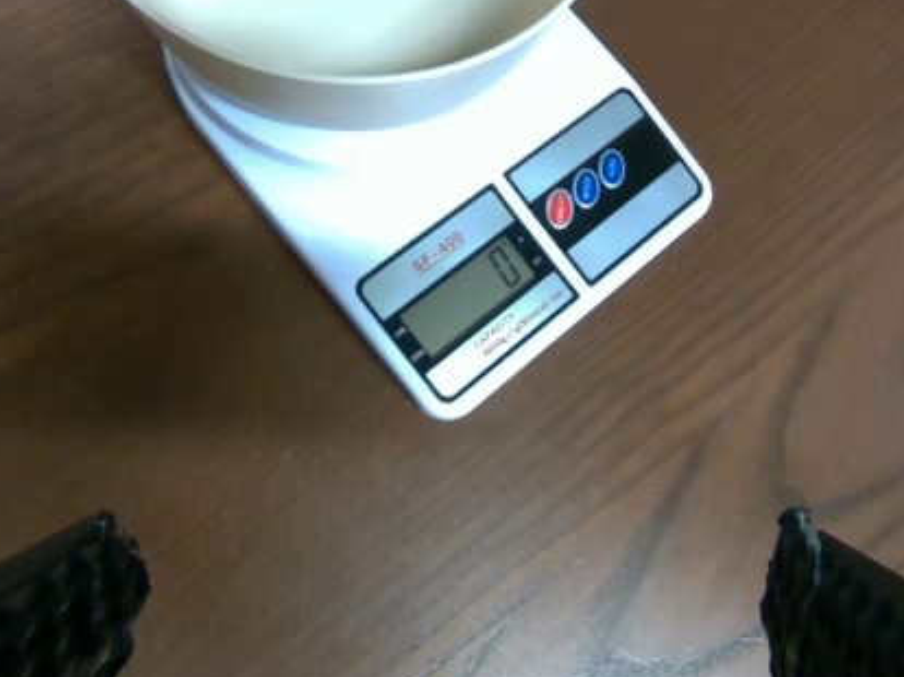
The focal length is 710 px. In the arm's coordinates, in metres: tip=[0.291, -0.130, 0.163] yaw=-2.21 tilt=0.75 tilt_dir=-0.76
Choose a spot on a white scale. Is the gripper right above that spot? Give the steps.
White scale: at (470, 219)
Where the gripper would land: (399, 536)
Error right in the image ≈ 0.022 m
Error up in the image ≈ 0.117 m
Image right, in the arm's axes = (cos(yaw), sin(yaw)) = (cos(-2.21), sin(-2.21)) = (-0.597, -0.803)
Image up, in the arm's axes = (-sin(yaw), cos(yaw)) = (0.803, -0.597)
Move = error right * image right + error up * image up = 0.022 * (-0.597, -0.803) + 0.117 * (0.803, -0.597) = (0.081, -0.088) m
Target = tip + move = (0.291, -0.130) + (0.081, -0.088) = (0.372, -0.218) m
Length of the move = sqrt(0.081^2 + (-0.088)^2) = 0.120 m
Lined up (within 0.02 m)? 0.120 >= 0.02, so no
